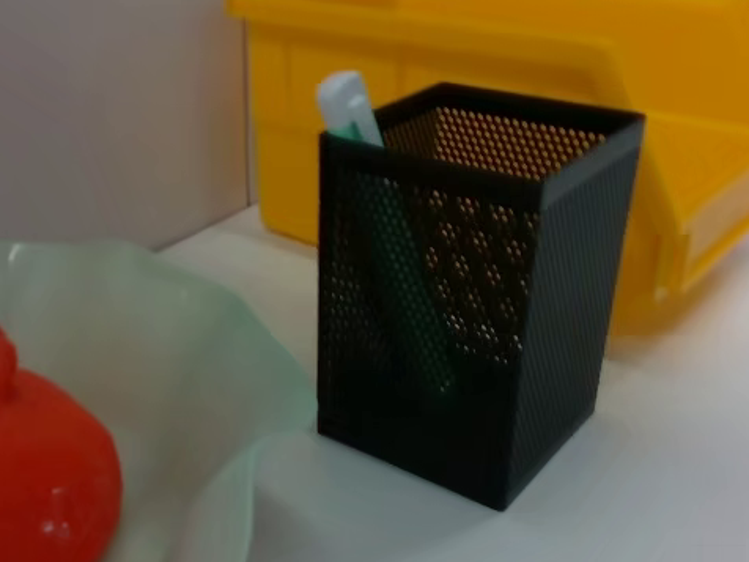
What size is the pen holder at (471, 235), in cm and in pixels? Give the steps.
Real size ≈ 12.9 cm
Edge pixels: (425, 477), (489, 92)
Size in the image = sqrt((489 - 425)^2 + (477 - 92)^2) = 390 px
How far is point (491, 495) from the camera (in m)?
0.29
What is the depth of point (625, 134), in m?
0.28
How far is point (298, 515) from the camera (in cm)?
29.5
